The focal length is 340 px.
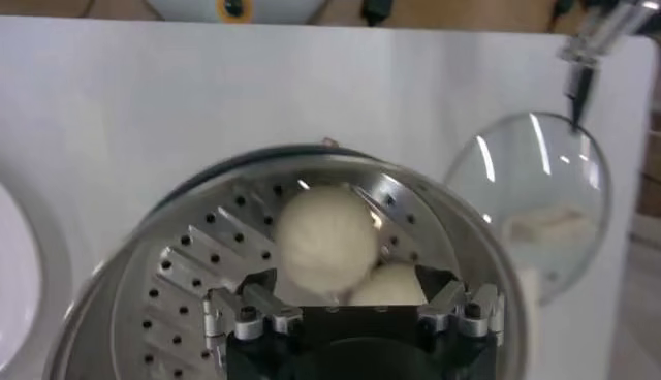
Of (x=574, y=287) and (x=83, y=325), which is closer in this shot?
(x=83, y=325)

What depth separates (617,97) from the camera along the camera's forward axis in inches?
18.92

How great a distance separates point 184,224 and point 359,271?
126mm

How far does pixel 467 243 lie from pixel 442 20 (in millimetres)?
1091

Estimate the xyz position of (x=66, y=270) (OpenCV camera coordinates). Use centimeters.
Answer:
(-28.5, 7.8, 35.9)

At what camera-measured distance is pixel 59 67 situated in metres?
0.327

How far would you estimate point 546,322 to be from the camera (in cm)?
52.9

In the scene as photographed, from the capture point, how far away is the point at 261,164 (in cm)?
17.4

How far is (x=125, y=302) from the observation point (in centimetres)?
23.5

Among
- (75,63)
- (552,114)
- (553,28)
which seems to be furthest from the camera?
(553,28)

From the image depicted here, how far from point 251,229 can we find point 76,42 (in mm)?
269

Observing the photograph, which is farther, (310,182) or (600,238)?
(600,238)

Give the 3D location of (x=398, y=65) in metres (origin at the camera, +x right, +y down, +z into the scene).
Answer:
(0.078, -0.157, 0.407)

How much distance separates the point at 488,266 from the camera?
24.1cm

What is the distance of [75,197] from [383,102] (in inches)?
13.87

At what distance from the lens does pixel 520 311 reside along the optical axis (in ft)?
0.766

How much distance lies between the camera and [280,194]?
0.249m

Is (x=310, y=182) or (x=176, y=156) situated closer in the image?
(x=310, y=182)

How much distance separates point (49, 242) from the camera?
0.351 meters

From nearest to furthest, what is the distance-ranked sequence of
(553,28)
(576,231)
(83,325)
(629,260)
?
1. (83,325)
2. (576,231)
3. (629,260)
4. (553,28)

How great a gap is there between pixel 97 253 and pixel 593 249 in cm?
66.9

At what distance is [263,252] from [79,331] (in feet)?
0.385

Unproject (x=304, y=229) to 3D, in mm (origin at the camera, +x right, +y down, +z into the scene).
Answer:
(-19, 21, 220)
